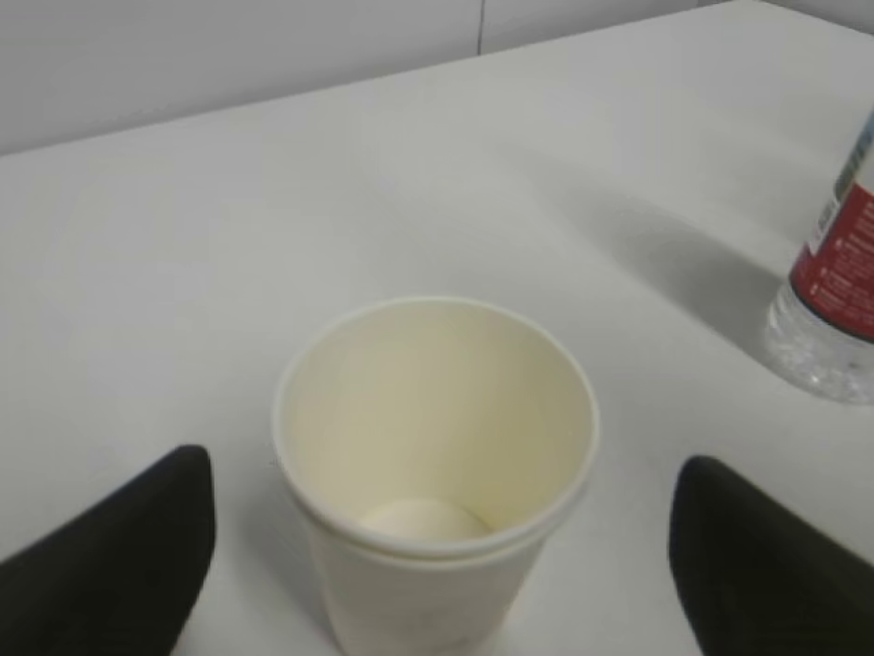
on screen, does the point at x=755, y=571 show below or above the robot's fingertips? below
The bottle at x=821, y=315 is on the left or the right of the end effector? right
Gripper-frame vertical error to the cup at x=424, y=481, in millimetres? 56 down
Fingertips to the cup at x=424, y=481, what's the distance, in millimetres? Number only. 96
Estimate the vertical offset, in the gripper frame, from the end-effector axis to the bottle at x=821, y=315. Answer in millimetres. 24 down
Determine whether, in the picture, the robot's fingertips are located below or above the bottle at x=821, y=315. below
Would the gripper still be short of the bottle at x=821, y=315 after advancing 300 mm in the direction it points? no
